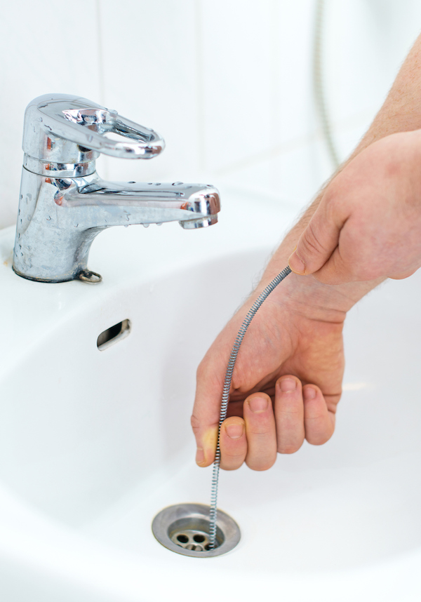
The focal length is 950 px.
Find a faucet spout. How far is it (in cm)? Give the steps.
Position in the image: (83, 193)
Edge pixels: (19, 203), (215, 189)
Span in pixels = sqrt((215 - 19)**2 + (203 - 189)**2) = 196 px
Physical span ~ 13.7 cm
Distance from the camera = focal length * physical span / span in pixels = 950 * 13.7 / 196 = 66.4 cm
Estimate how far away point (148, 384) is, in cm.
77.4
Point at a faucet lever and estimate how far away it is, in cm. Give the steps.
Position in the image: (82, 130)
Edge pixels: (26, 122), (163, 142)
Span in pixels = sqrt((163 - 26)**2 + (142 - 122)**2) = 138 px
Physical span ~ 9.4 cm
Distance from the camera = focal length * physical span / span in pixels = 950 * 9.4 / 138 = 64.7 cm
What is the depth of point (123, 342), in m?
0.74
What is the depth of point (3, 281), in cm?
70.5
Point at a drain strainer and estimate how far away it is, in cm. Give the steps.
Position in the image: (194, 530)
Edge pixels: (152, 523), (239, 538)
Span in pixels = sqrt((239 - 152)**2 + (538 - 523)**2) = 88 px
Physical span ~ 6.8 cm
Distance from the camera = focal length * physical span / span in pixels = 950 * 6.8 / 88 = 73.4 cm
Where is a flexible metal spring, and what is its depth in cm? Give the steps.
Position in the image: (227, 396)
Edge pixels: (208, 548), (288, 266)
Span in pixels = sqrt((288 - 208)**2 + (548 - 266)**2) = 293 px
Physical span ~ 21.9 cm
Distance from the camera = focal length * physical span / span in pixels = 950 * 21.9 / 293 = 71.0 cm
